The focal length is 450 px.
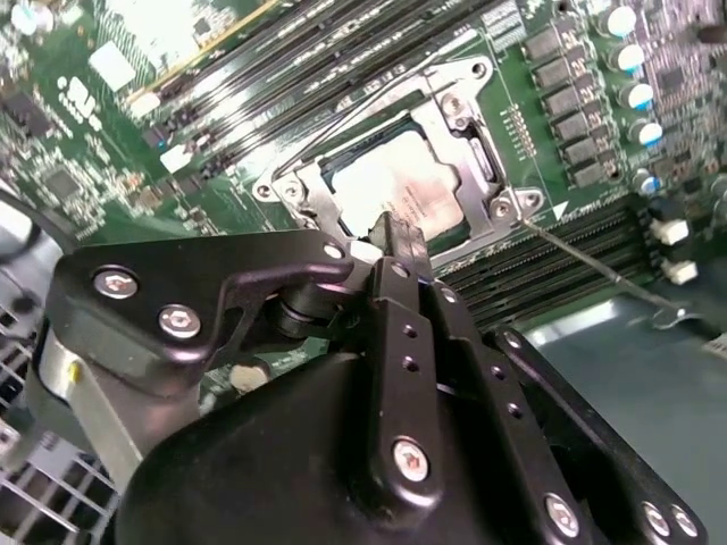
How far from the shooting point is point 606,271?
19.0 centimetres

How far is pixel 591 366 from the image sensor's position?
7.42 inches

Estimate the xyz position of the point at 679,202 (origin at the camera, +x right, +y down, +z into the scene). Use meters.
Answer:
(0.117, -0.025, 0.163)

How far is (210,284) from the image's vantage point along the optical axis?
81mm

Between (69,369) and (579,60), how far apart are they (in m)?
0.173

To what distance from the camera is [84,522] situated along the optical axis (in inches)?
8.72

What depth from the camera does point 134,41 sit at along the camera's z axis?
0.159 m

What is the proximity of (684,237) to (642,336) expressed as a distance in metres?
0.045

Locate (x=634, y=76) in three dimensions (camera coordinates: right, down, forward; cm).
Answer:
(9.6, -6.8, 15.6)

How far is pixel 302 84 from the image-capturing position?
0.161 metres

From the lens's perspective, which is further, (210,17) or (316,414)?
(210,17)

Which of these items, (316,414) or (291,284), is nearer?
(316,414)

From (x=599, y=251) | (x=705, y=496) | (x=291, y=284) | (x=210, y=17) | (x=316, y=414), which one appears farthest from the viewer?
(x=599, y=251)

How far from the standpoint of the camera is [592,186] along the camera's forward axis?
0.585 ft

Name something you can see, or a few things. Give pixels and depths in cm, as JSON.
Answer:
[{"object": "cpu", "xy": [392, 194], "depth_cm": 17.6}]

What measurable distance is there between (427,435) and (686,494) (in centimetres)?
12.0

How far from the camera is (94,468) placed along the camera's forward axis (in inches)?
9.32
